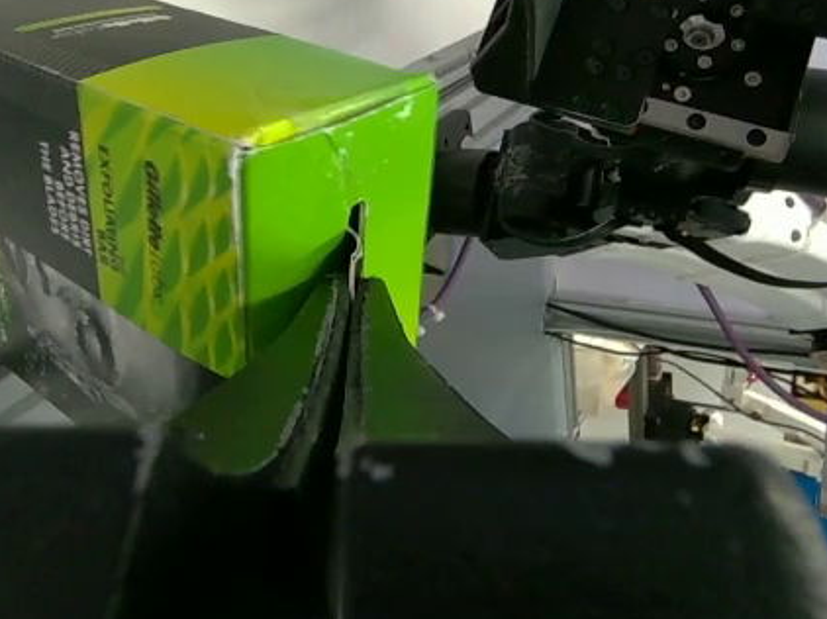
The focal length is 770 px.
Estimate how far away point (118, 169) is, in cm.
13.7
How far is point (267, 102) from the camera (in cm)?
13.1
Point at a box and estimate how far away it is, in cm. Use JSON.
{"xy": [124, 179], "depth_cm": 13.6}
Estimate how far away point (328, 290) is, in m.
0.129
